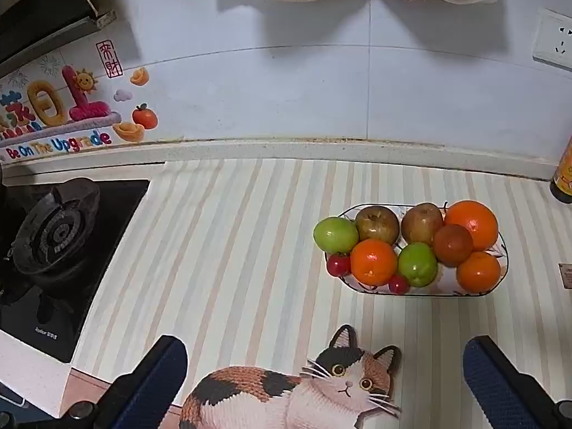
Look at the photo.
<question>What's the green apple seen at (334, 234)'s width?
a. 6.0 centimeters
b. 1.3 centimeters
c. 3.6 centimeters
d. 2.1 centimeters</question>
<answer>a</answer>
<question>How much distance separates the camera from the gas stove?
a. 49.6 centimeters
b. 90.4 centimeters</question>
<answer>a</answer>
<question>The green apple seen at (334, 234) is how far from the camera?
a. 44.4 centimeters
b. 72.2 centimeters
c. 27.3 centimeters
d. 16.8 centimeters</question>
<answer>a</answer>
